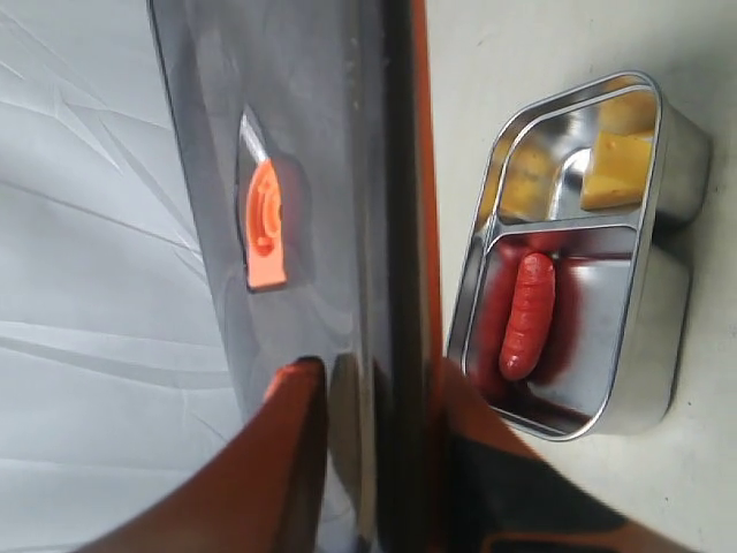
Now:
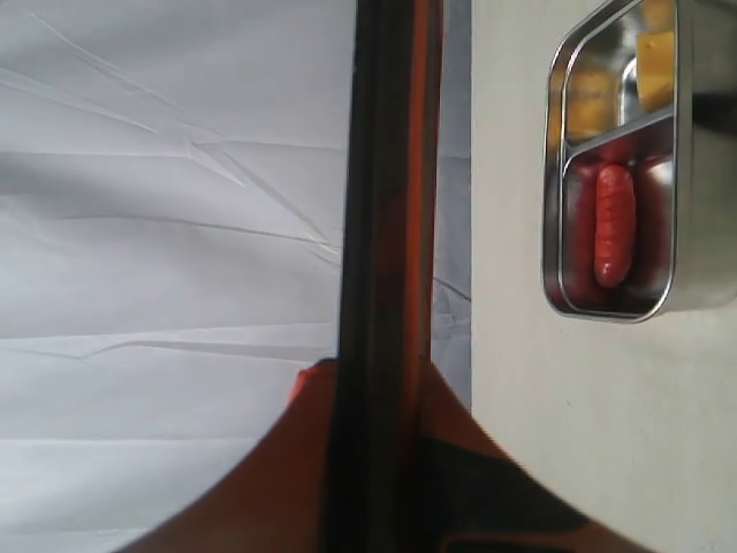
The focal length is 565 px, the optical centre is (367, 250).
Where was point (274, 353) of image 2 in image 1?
[108, 368]
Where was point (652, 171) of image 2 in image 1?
[576, 270]
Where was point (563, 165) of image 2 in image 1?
[489, 240]
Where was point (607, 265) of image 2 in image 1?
[514, 358]
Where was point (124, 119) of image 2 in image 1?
out of view
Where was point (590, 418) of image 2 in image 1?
hidden
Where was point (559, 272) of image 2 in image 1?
[464, 352]
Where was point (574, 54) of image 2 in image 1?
[524, 130]
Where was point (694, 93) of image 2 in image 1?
[657, 209]
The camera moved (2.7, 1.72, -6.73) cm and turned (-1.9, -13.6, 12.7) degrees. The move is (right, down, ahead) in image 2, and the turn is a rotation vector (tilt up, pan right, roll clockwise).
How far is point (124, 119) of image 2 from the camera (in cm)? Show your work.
Same point in image 1: out of view, so can't triangulate
Depth ≈ 78.8 cm
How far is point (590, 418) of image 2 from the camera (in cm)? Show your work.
Same point in image 1: hidden, so can't triangulate
Depth ≈ 49.4 cm
